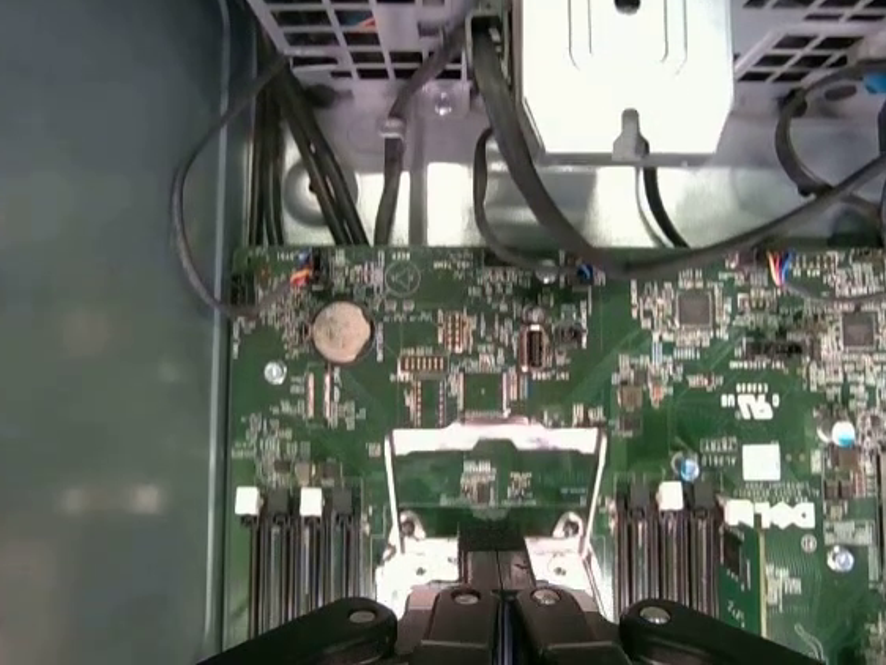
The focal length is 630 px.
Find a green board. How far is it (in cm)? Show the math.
Pixel: (724, 374)
Endpoints: (228, 443), (876, 462)
Apparent size = √((876 - 228)² + (462 - 443)²) = 648 px
True size ≈ 22.5 cm
Depth = focal length × true size / apparent size = 630 × 22.5 / 648 = 21.9 cm
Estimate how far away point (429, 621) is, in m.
0.10
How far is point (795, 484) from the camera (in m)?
0.21
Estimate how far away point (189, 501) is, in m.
0.19
